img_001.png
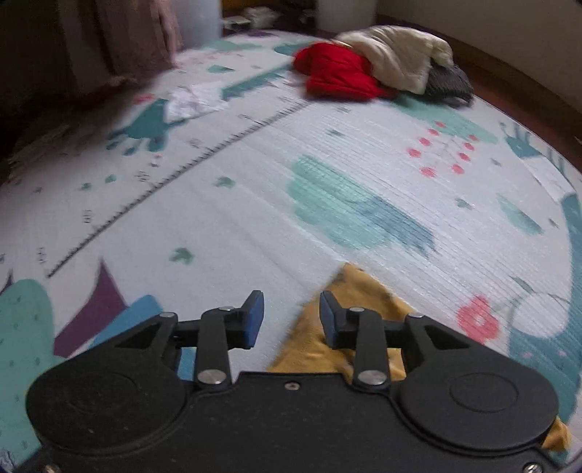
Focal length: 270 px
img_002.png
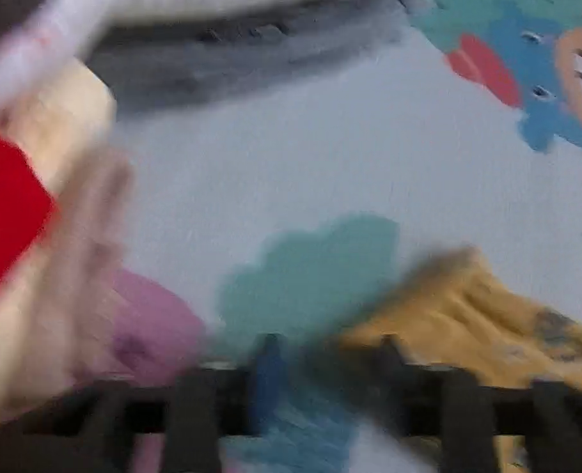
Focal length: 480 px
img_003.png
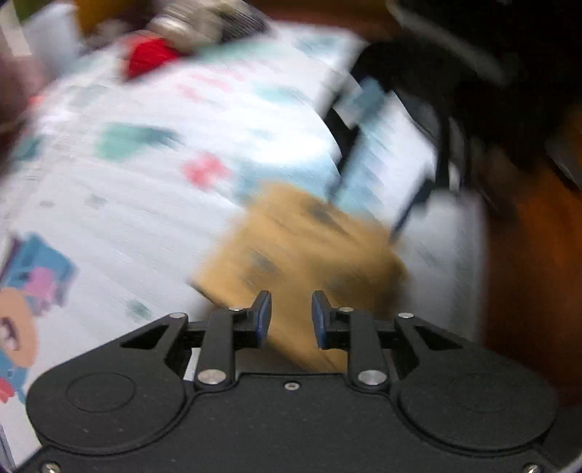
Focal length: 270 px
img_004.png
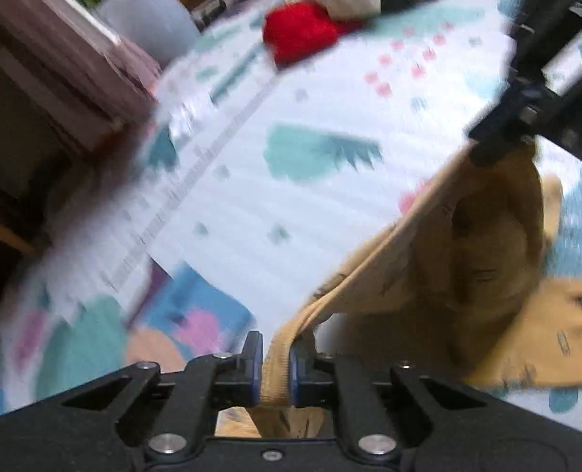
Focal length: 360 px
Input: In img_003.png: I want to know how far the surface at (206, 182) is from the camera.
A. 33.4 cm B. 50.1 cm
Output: A
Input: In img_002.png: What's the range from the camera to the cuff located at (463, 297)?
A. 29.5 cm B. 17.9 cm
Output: B
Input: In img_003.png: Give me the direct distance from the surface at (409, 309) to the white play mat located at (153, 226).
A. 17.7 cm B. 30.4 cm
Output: B
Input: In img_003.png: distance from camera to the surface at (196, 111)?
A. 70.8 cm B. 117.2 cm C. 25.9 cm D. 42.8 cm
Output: D
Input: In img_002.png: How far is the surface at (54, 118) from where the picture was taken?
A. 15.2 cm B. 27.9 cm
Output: A
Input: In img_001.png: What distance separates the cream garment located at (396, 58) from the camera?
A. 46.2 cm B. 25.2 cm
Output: A
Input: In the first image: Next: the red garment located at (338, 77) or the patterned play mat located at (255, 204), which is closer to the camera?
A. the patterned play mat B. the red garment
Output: A
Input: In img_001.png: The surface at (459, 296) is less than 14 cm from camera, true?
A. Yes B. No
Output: B
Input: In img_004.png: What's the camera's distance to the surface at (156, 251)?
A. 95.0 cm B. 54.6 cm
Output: B
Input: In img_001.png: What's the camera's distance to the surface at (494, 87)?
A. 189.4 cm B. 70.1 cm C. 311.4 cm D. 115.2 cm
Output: B
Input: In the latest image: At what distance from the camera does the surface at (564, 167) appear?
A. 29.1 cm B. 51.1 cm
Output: A
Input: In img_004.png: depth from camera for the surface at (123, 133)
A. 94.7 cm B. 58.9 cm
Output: A
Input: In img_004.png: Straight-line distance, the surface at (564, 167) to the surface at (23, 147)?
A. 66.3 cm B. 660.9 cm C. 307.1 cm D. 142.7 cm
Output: D
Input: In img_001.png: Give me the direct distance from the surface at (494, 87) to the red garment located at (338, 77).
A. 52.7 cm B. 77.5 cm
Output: B
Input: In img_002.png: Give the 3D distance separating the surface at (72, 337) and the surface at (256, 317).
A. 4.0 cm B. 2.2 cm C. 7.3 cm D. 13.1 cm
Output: C
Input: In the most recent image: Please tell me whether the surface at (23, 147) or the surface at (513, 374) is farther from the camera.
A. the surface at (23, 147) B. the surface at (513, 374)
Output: A
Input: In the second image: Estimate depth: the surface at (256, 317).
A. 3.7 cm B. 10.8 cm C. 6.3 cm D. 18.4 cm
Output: D
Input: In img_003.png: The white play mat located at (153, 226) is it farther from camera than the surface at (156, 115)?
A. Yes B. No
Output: B
